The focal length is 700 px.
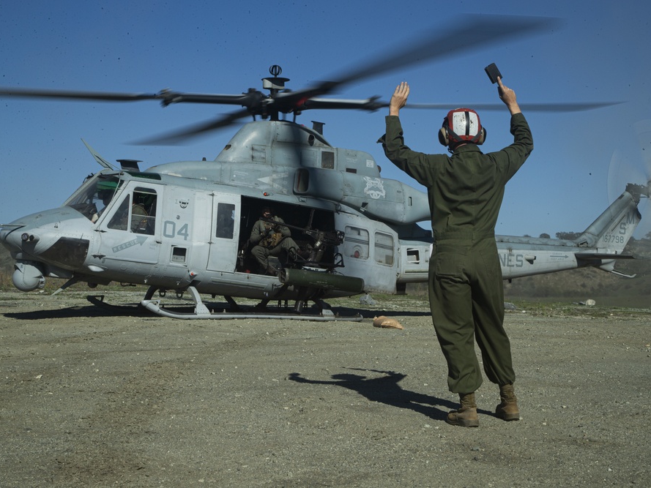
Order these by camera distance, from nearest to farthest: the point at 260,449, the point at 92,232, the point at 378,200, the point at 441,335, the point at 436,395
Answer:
the point at 260,449 → the point at 441,335 → the point at 436,395 → the point at 92,232 → the point at 378,200

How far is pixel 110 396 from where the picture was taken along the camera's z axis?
480cm

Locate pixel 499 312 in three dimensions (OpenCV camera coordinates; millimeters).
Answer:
(1070, 418, 4257)

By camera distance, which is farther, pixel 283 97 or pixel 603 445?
pixel 283 97

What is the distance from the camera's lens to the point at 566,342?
8724 millimetres

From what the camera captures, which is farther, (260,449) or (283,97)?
(283,97)

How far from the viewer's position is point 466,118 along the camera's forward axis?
4.38 m

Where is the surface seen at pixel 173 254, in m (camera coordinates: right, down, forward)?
(-2.33, 0.16, 10.70)

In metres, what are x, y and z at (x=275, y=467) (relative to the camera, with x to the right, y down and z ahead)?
(-0.23, 1.02, 3.18)

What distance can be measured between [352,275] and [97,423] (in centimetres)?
825

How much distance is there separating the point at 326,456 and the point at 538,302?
18.8m

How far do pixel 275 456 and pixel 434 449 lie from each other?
2.69 ft

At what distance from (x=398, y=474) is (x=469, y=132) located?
7.28 feet

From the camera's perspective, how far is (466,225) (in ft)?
13.9

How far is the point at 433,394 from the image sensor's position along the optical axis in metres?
5.10

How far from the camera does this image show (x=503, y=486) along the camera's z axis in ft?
9.62

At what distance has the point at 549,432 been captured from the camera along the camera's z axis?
3.92 m

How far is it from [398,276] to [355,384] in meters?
7.55

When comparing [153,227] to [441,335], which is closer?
[441,335]

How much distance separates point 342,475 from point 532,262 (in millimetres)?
11617

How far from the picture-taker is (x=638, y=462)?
3292 millimetres

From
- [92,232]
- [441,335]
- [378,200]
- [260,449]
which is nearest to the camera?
[260,449]

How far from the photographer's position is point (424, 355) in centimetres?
718
